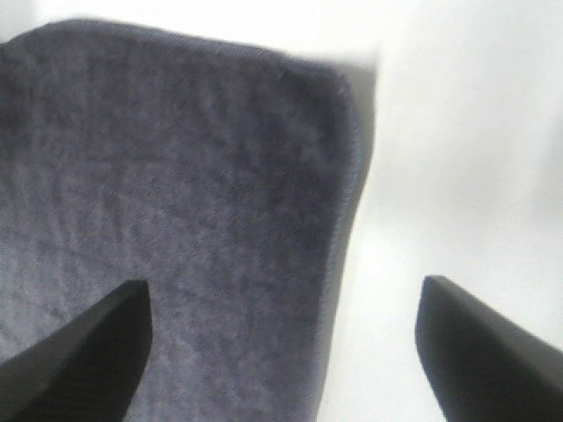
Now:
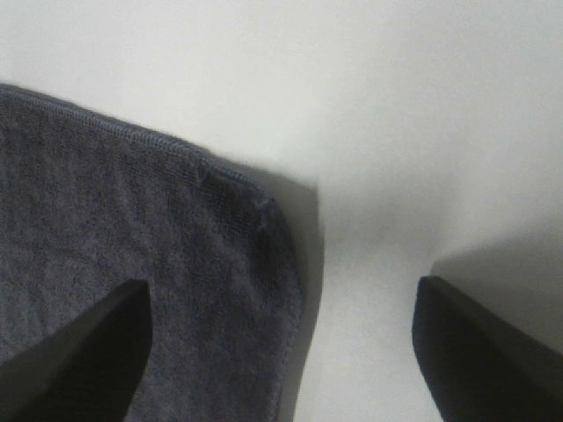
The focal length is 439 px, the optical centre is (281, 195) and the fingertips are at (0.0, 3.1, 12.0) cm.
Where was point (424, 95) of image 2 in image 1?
out of view
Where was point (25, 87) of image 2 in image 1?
[112, 19]
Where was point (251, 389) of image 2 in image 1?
[314, 234]
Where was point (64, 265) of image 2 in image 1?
[144, 170]
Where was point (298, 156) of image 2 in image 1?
[363, 43]
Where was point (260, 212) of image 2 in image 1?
[330, 92]
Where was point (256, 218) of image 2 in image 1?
[326, 98]
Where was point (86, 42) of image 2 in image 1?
out of view
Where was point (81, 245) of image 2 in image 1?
[162, 149]
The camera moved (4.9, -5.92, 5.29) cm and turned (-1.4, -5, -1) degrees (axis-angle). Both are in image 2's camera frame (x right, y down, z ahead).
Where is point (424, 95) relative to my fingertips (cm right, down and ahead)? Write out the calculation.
In image 1: out of view, so can't triangulate
Estimated depth ≈ 11.9 cm
Right of the camera = (x - centre x) * depth / focal length = (424 - 281) * 11.9 / 439 = 3.9 cm
Down from the camera = (y - centre y) * depth / focal length = (95 - 195) * 11.9 / 439 = -2.7 cm
From the fingertips = (right, down, depth) - fingertips = (3.9, -2.7, 11.9) - (0.0, 3.1, 12.0) = (3.9, -5.8, -0.1) cm
Between the fingers? no
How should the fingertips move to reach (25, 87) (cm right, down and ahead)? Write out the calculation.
In image 1: (112, 19)
Lens distortion: small
With the camera's turn undone = (112, 19) rotated by (1.4, 5, 1) degrees = (156, 9)
Disparity in x = 156 - 25 = 131 px
Pixels from centre = 156 - 281 = -125 px
Depth = (focal length * move right - pixels from centre * move ahead) / disparity = (439 * 4.9 - (-125) * 5.29) / 131 = (2151.1 - (-661.25)) / 131 = 2812.35 / 131 = 21.5 cm
Right of the camera ≈ -12.4 cm
Down from the camera ≈ -5.2 cm
From the fingertips = (right, down, depth) - fingertips = (-12.4, -5.2, 21.5) - (0.0, 3.1, 12.0) = (-12.4, -8.3, 9.5) cm
Between the fingers? no
